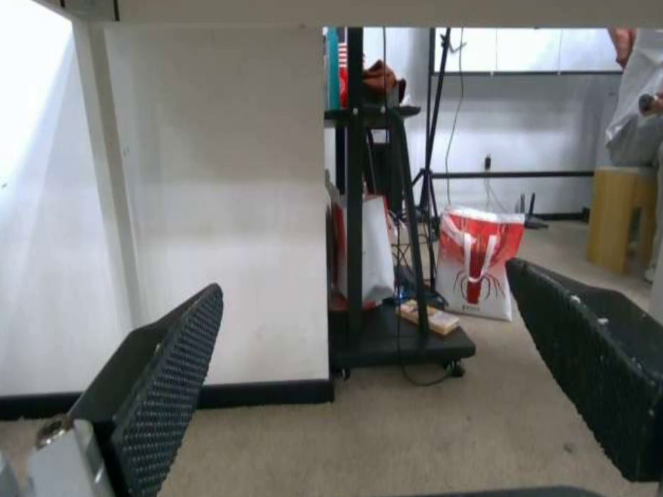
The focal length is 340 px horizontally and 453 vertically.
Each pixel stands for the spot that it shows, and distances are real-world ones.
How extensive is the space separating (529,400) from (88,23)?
116.0 cm

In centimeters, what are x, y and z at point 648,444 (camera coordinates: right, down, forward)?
(6.0, 2.8, 6.4)

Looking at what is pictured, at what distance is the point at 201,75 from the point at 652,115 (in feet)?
6.651

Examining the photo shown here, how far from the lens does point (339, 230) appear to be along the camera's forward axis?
108.4 cm

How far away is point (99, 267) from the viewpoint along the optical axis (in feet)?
2.625

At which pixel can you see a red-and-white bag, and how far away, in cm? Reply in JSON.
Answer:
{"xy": [478, 259], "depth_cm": 127.2}

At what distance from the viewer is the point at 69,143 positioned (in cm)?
74.7

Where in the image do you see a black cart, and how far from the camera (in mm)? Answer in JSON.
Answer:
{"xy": [389, 341], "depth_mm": 997}

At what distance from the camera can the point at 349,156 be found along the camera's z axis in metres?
0.909

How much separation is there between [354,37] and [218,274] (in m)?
0.547

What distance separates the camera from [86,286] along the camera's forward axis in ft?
2.642

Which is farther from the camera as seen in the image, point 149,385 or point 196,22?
point 196,22

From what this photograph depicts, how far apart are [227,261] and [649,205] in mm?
2098

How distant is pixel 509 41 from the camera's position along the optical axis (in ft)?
8.063

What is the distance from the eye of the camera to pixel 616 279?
66.38 inches

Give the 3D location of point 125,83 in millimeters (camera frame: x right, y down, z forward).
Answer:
(-436, -263, 731)

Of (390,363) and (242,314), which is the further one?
(390,363)

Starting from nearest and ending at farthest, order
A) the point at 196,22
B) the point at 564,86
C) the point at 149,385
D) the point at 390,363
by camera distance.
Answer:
the point at 149,385, the point at 196,22, the point at 390,363, the point at 564,86

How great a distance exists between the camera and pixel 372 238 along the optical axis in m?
1.059
